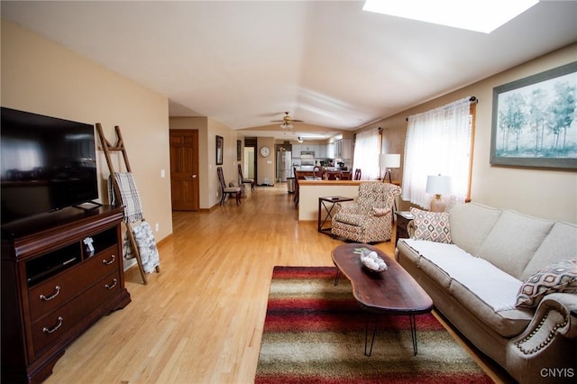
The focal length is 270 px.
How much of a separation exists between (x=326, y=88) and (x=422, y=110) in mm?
1734

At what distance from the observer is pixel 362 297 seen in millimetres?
1845

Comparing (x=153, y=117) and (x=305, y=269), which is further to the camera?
(x=153, y=117)

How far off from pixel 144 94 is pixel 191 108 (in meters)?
1.88

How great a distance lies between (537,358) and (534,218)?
1294mm

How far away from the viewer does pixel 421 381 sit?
65.7 inches

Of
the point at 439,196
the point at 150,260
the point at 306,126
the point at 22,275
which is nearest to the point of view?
the point at 22,275

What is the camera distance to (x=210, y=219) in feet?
20.0

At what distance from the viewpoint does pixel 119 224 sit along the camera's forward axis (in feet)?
8.26

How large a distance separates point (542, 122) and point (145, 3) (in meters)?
3.46

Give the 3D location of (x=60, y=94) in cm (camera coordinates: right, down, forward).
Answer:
(-202, -87, 239)

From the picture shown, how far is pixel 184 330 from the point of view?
7.19ft

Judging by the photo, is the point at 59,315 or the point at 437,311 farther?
the point at 437,311

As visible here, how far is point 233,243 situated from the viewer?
172 inches

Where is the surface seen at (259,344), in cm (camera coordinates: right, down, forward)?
(-22, 115, 202)

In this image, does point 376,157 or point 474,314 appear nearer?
point 474,314

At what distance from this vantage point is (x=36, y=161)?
184 centimetres

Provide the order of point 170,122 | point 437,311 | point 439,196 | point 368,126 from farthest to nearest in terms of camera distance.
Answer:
point 368,126
point 170,122
point 439,196
point 437,311

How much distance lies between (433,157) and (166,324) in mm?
4196

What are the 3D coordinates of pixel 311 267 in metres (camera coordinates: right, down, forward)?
(0.29, 0.96, 3.44)

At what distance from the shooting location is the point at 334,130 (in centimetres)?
977

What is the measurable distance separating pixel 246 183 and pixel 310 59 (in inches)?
306

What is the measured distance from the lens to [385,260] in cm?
256
